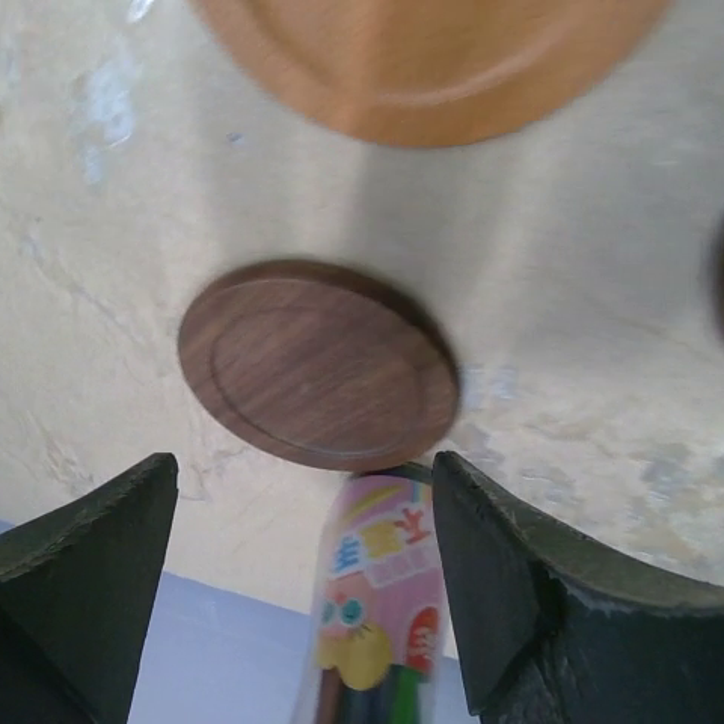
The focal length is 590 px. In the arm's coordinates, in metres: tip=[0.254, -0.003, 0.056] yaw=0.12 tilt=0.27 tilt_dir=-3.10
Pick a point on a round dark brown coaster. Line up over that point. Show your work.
Round dark brown coaster: at (309, 358)
Where the gripper would land: (341, 361)
Error right in the image ~ -0.010 m
Error up in the image ~ -0.001 m
Image right, in the arm's axes = (cos(yaw), sin(yaw)) = (cos(0.12), sin(0.12)) = (0.993, 0.120)
Image up, in the arm's axes = (-sin(yaw), cos(yaw)) = (-0.120, 0.993)
Move = error right * image right + error up * image up = -0.010 * (0.993, 0.120) + (-0.001) * (-0.120, 0.993) = (-0.010, -0.002) m
Goal = tip + move = (0.254, -0.003) + (-0.010, -0.002) = (0.244, -0.005) m
Length of the move = sqrt((-0.010)**2 + (-0.002)**2) = 0.010 m
Lined up before the move (within 0.02 m)? 0.010 < 0.02, so yes
